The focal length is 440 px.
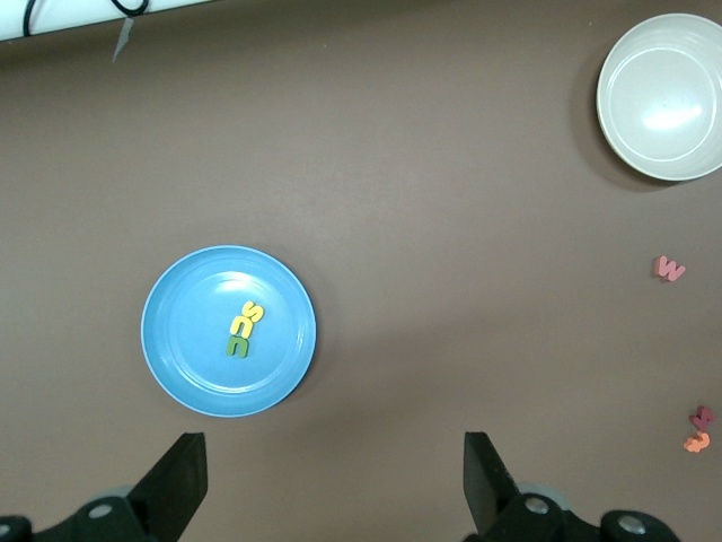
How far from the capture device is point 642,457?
55.2 cm

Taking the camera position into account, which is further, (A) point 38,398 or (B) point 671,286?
(B) point 671,286

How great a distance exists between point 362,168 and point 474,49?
200 mm

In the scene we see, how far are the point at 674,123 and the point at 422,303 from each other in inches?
15.05

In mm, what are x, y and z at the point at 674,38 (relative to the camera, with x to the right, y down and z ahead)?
(376, -288, 527)

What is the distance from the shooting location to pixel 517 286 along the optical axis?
539 mm

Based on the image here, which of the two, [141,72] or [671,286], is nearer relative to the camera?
[141,72]

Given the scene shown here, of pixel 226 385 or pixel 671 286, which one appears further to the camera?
pixel 671 286

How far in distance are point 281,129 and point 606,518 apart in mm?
505

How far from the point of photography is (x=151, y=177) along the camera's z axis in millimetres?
514

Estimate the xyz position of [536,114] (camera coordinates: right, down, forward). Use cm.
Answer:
(21.2, -19.8, 53.5)

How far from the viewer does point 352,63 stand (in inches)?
20.56

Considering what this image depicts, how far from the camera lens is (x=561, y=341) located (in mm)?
544

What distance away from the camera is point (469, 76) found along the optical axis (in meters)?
0.530

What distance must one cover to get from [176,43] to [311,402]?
45.6 cm

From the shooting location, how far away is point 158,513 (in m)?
0.115

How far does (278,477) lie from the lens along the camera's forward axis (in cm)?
52.9

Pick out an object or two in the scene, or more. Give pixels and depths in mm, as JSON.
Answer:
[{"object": "blue plate", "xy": [186, 361], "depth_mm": 512}]
